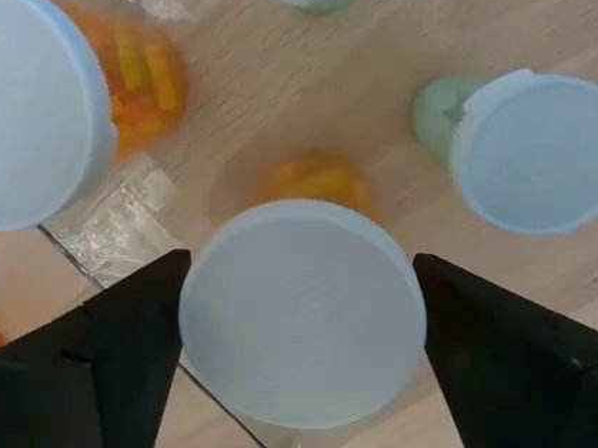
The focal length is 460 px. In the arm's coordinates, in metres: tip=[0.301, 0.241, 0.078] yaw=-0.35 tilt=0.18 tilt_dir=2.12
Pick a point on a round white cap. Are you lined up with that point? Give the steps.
Round white cap: at (303, 313)
Going straight down, the gripper lands at: (303, 276)
Error right in the picture ~ 0.001 m
Error up in the picture ~ 0.005 m (measured in the arm's xy plane; from this camera angle, the point appears below the landing spot)
Picture right, in the arm's axes = (cos(yaw), sin(yaw)) = (cos(-0.35), sin(-0.35)) = (0.939, -0.343)
Picture up, in the arm's axes = (-sin(yaw), cos(yaw)) = (0.343, 0.939)
Move = error right * picture right + error up * picture up = 0.001 * (0.939, -0.343) + 0.005 * (0.343, 0.939) = (0.003, 0.004) m
Target = tip + move = (0.301, 0.241) + (0.003, 0.004) = (0.304, 0.245) m
Distance to move = sqrt(0.003**2 + 0.004**2) = 0.005 m
Lined up (within 0.02 m)? 0.005 < 0.02, so yes
